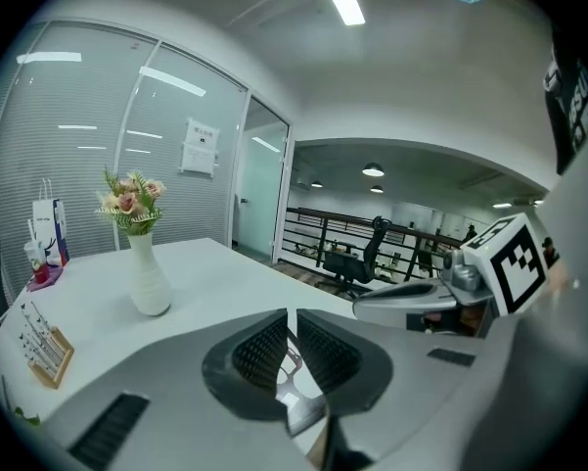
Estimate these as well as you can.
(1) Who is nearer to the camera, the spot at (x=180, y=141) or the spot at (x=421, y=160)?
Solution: the spot at (x=180, y=141)
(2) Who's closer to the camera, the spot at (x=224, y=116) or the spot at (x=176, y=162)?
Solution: the spot at (x=176, y=162)
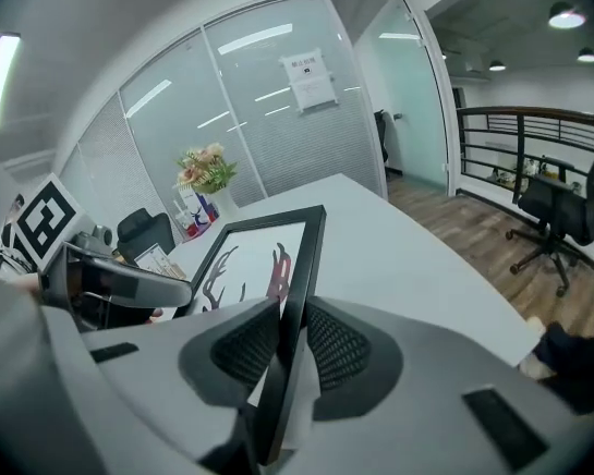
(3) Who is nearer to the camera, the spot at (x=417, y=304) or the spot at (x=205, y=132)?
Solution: the spot at (x=417, y=304)
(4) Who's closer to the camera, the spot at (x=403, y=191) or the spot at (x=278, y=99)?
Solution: the spot at (x=278, y=99)
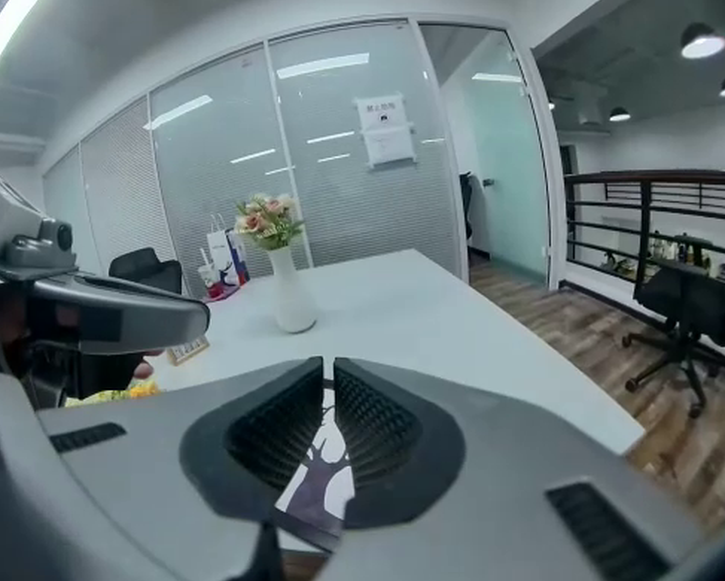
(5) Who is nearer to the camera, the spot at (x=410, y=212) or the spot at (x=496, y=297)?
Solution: the spot at (x=410, y=212)
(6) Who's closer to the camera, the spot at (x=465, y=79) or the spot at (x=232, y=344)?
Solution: the spot at (x=232, y=344)
